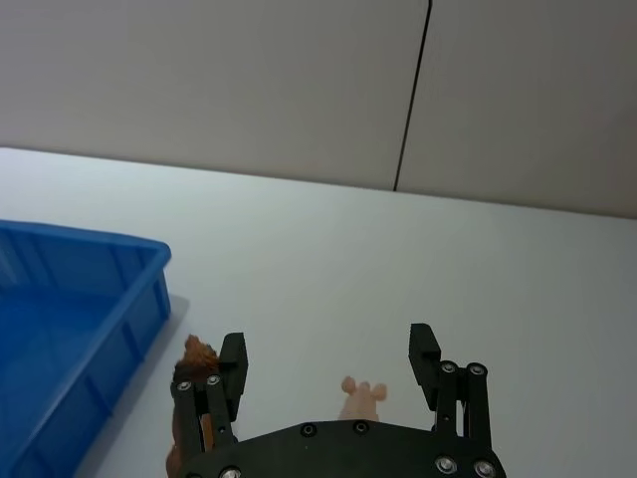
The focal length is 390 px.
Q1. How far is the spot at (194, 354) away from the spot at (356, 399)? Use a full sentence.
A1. The actual distance between the spot at (194, 354) and the spot at (356, 399) is close to 13.2 cm.

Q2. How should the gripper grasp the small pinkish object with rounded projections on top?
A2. Gently, around its main body

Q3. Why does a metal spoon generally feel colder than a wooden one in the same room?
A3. Metal conducts heat away from the hand more quickly than wood does.

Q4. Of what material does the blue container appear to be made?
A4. The blue container appears to be made of moulded plastic.

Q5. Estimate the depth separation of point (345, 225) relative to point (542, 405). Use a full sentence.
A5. The depth gap between point (542, 405) and the farther point (345, 225) is 18.3 cm.

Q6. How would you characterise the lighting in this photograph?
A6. Rather dim and soft

